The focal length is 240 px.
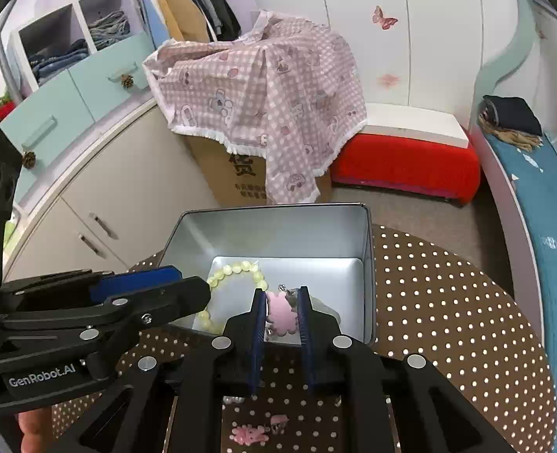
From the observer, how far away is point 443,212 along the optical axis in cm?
102.7

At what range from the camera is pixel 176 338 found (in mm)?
185

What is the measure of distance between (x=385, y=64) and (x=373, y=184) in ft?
2.157

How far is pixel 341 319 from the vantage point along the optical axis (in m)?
0.169

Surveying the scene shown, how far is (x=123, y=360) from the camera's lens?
17.6 centimetres

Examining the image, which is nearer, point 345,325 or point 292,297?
point 292,297

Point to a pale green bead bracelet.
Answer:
[236, 271]

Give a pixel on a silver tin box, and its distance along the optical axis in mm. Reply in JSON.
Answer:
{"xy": [283, 230], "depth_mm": 184}

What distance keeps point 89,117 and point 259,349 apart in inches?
34.51

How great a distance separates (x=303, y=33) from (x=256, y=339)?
94.1 cm

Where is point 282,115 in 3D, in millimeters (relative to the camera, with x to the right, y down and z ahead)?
(10, -285, 570)

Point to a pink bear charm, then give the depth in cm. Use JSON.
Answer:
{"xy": [281, 316], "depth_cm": 11.4}

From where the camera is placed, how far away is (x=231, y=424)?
0.129m

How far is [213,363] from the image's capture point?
0.066 meters

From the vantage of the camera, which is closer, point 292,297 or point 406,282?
point 292,297

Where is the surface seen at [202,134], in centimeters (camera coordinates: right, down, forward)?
(-25.0, -30.5, 73.1)

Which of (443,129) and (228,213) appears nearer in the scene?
(228,213)

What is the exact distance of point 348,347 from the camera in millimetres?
72

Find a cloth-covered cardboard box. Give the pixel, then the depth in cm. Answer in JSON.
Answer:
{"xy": [260, 109], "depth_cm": 59.0}

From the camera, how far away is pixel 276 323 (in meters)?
0.112

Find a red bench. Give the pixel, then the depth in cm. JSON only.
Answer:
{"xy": [404, 164], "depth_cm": 98.3}

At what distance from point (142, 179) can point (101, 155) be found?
183mm
